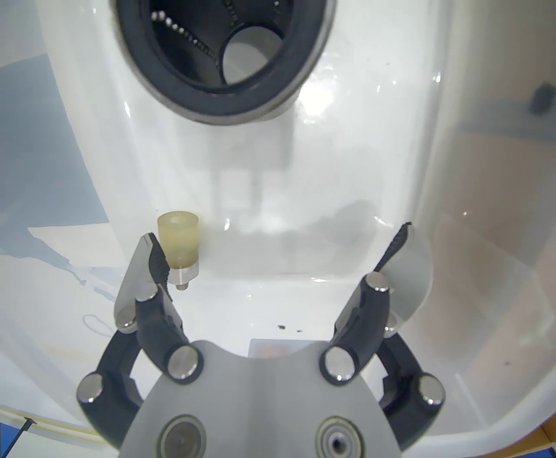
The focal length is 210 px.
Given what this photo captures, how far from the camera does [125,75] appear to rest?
10.8 cm

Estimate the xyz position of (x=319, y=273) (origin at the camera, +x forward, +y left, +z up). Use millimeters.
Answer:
(156, -36, -42)

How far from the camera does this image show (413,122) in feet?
0.347

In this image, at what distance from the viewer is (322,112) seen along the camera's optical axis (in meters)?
0.108

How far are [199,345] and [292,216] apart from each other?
3.66 inches

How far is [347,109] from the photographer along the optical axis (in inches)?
4.20

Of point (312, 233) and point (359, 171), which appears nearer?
point (359, 171)

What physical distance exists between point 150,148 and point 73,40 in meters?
0.069

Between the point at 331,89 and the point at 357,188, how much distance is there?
5.6cm

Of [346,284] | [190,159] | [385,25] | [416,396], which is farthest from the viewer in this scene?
[346,284]

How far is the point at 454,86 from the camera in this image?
8.9 cm

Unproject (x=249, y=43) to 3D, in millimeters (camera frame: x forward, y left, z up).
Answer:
(97, 10, 85)

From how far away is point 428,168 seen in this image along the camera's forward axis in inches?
4.40

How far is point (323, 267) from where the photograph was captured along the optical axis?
0.153m

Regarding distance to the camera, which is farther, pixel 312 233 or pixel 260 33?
pixel 312 233

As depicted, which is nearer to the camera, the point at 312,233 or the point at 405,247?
the point at 405,247

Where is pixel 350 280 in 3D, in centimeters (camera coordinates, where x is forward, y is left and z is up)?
(15.6, -6.0, -4.7)

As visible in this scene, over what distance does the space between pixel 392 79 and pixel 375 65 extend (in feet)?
0.036

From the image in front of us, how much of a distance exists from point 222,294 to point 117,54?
0.170 m

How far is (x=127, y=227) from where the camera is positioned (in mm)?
154

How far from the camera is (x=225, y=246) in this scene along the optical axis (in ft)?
0.501

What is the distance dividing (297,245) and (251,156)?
0.068m

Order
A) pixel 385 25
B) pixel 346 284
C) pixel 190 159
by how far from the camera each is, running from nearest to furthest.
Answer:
pixel 385 25, pixel 190 159, pixel 346 284
